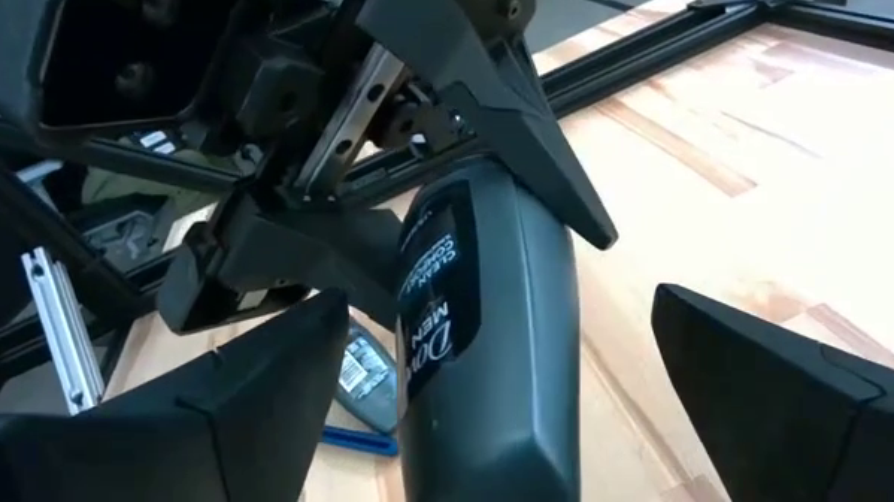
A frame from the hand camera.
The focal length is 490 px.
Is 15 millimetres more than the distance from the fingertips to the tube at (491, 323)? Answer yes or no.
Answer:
no
